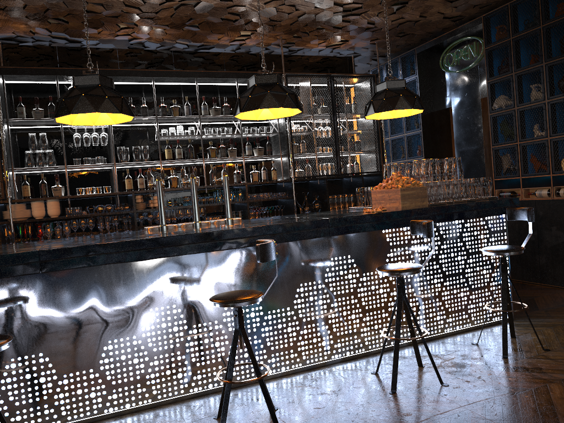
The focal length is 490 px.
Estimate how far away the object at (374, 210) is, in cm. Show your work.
Opposite edges: (363, 210), (386, 209)
Actual size ≈ 20.3 cm
Apparent size = √((386 - 363)² + (210 - 209)²) = 23 px
Depth = focal length · actual size / apparent size = 490 · 20.3 / 23 = 432.5 cm
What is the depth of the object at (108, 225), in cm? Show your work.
Opposite edges: (107, 216), (107, 232)
Actual size ≈ 20.5 cm
Apparent size = 232 - 216 = 16 px
Depth = focal length · actual size / apparent size = 490 · 20.5 / 16 = 627.8 cm
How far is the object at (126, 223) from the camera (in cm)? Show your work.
Opposite edges: (125, 215), (127, 229)
Actual size ≈ 17.1 cm
Apparent size = √((127 - 125)² + (229 - 215)²) = 14 px
Depth = focal length · actual size / apparent size = 490 · 17.1 / 14 = 598.5 cm
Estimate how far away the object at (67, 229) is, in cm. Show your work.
Opposite edges: (67, 222), (67, 238)
Actual size ≈ 20.5 cm
Apparent size = 238 - 222 = 16 px
Depth = focal length · actual size / apparent size = 490 · 20.5 / 16 = 627.8 cm
